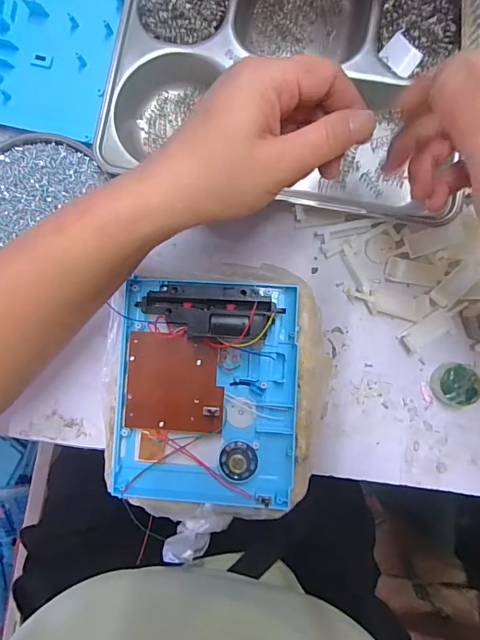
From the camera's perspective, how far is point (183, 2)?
0.321 m

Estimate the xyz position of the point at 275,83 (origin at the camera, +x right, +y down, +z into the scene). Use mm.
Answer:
(17, -113, 195)

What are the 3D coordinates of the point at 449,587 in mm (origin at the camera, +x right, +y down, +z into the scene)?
(414, 529, 888)

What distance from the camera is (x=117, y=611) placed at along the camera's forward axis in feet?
0.835

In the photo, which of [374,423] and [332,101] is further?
[374,423]

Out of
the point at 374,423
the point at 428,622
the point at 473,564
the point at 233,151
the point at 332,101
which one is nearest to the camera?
the point at 233,151

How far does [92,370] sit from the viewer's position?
1.170 feet

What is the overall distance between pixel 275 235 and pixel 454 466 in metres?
0.236

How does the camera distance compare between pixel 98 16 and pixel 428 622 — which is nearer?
pixel 98 16

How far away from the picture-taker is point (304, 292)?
1.052ft

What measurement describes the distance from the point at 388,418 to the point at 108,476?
0.742 ft

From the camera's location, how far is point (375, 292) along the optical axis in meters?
0.347

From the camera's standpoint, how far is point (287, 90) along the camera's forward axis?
201 millimetres

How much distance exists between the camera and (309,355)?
0.315 metres

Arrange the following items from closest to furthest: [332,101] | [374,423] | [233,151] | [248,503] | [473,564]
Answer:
[233,151] → [332,101] → [248,503] → [374,423] → [473,564]

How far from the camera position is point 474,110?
176 mm

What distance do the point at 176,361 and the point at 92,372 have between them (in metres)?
0.090

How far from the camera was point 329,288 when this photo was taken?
1.167 feet

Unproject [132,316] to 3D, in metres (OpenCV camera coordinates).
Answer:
(-0.082, -0.003, 0.317)

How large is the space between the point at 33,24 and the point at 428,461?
1.626 feet

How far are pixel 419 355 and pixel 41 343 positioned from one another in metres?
0.285

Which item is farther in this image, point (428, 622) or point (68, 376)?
point (428, 622)

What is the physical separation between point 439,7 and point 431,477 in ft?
1.217
